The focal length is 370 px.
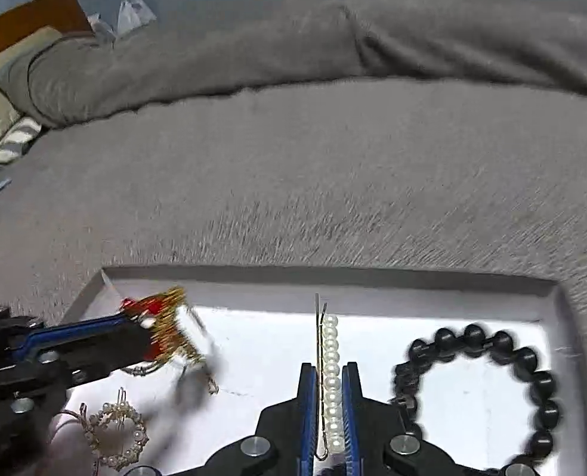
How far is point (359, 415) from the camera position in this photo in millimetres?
86

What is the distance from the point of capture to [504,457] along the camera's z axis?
0.380 ft

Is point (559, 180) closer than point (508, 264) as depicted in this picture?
No

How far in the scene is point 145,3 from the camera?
66.13 inches

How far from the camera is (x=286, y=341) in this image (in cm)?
19.6

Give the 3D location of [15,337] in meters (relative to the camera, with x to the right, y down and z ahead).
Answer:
(-0.118, 0.036, 0.117)

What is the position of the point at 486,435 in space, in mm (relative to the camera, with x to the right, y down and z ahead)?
(84, 85, 127)

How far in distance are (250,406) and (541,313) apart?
6.10 inches

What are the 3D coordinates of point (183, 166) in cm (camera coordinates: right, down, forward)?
(-12.9, -8.6, 41.3)

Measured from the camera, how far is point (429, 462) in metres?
0.07

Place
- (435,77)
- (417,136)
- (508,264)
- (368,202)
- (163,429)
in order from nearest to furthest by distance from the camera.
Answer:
(163,429), (508,264), (368,202), (417,136), (435,77)

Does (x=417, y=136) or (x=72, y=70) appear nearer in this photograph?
(x=417, y=136)

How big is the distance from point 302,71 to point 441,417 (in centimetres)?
52.5

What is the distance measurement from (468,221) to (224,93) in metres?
0.50

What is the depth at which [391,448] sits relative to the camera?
0.233 ft

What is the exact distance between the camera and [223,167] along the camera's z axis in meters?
0.38

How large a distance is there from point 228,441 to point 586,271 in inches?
9.08

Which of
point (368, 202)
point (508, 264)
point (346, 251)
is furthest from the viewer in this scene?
point (368, 202)

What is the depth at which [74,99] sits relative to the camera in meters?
0.79

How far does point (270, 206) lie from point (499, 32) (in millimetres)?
420

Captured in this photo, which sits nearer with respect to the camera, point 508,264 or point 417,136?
point 508,264

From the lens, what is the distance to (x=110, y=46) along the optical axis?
0.99 m

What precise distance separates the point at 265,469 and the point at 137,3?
2.31 m
